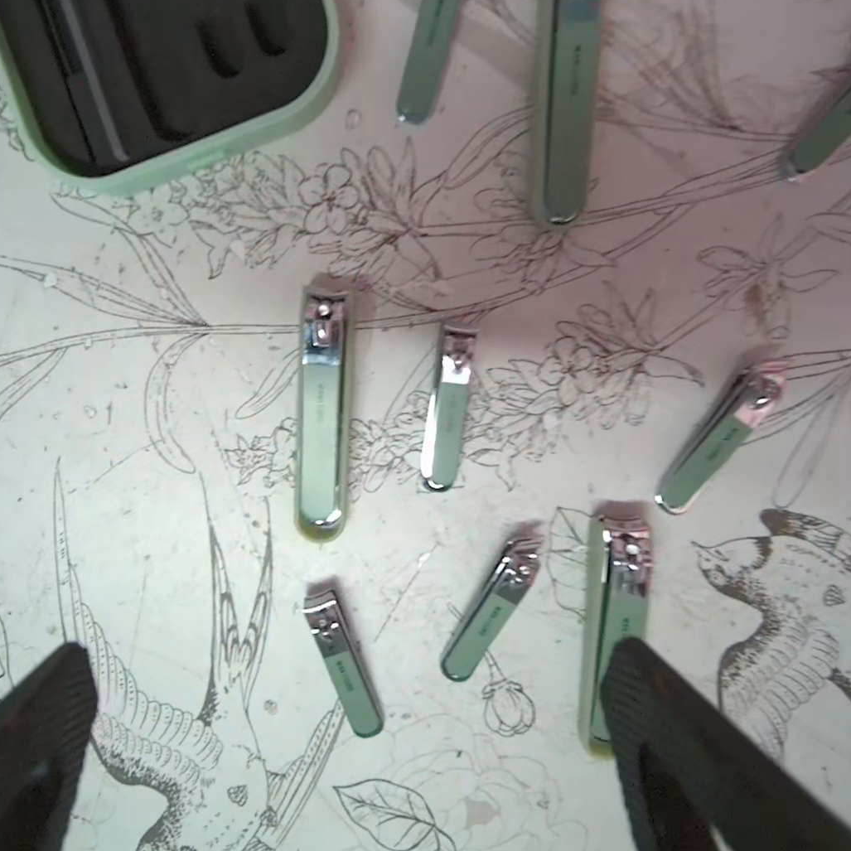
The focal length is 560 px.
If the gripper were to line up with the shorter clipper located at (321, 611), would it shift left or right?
Left
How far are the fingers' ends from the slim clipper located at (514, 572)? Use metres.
0.116 m
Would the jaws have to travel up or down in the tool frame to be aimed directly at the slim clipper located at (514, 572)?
Down
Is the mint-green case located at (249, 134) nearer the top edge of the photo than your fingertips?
Yes
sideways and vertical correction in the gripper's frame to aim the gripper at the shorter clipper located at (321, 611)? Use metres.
Left 0.012 m, down 0.080 m
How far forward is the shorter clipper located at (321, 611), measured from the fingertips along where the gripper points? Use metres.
0.080 m
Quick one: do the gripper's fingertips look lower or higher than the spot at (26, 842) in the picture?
Higher
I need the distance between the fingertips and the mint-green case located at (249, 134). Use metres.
0.146 m
